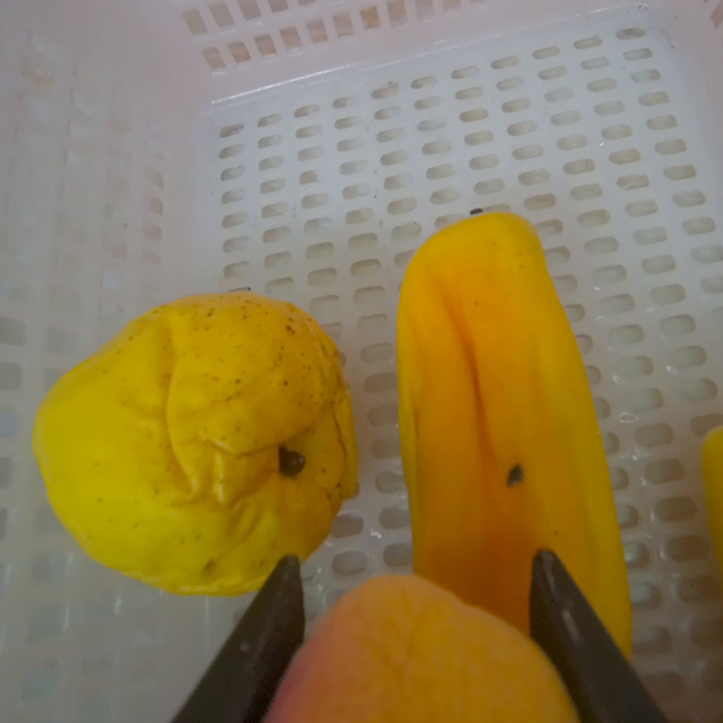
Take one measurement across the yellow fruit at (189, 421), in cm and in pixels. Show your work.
Real span ≈ 6.0 cm
Edge pixels: (120, 333), (293, 554)
Span in pixels = √((293 - 120)² + (554 - 333)²) = 281 px
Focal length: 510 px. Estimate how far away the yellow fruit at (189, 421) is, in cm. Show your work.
Depth = focal length × real span / span in pixels = 510 × 6.0 / 281 = 10.9 cm
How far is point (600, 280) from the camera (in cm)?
17.0
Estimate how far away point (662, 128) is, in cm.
18.3
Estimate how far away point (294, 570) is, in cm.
8.7
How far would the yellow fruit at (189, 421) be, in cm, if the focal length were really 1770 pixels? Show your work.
Depth = focal length × real span / span in pixels = 1770 × 6.0 / 281 = 37.8 cm
